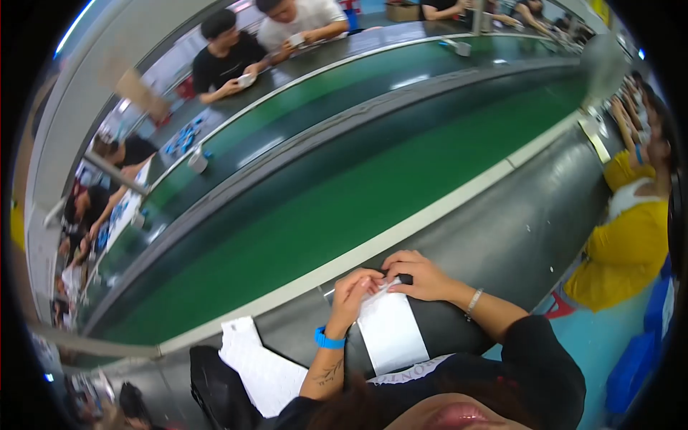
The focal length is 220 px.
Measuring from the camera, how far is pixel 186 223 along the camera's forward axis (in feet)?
1.84

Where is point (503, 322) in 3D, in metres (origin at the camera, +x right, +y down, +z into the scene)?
(0.281, 0.181, 0.296)

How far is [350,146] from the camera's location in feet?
1.71

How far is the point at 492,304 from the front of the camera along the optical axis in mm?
313

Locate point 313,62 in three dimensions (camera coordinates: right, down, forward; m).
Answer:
(-0.203, -0.920, 1.008)

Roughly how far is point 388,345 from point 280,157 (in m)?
0.52

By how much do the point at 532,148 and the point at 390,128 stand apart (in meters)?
0.42

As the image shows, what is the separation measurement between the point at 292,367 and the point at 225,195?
49.2 cm

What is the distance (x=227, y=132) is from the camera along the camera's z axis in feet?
2.26

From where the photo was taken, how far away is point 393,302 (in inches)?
15.39

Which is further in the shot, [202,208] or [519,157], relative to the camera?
[202,208]

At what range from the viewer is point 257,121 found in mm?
703

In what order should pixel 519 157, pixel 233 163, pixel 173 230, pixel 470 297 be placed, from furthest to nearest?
pixel 233 163 → pixel 173 230 → pixel 519 157 → pixel 470 297

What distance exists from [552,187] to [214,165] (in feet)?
3.51

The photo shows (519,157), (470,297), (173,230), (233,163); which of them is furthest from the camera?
(233,163)

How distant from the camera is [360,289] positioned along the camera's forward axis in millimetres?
331

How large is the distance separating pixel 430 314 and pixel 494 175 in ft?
1.12

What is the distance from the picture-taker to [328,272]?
0.44m

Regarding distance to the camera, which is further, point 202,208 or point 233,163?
point 233,163

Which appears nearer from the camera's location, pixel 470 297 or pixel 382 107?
pixel 470 297

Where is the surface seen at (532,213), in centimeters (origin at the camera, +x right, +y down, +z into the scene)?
(43.3, -2.3, 38.6)

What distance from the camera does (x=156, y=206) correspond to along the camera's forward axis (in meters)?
0.74

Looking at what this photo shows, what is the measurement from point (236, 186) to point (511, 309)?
72.6 cm
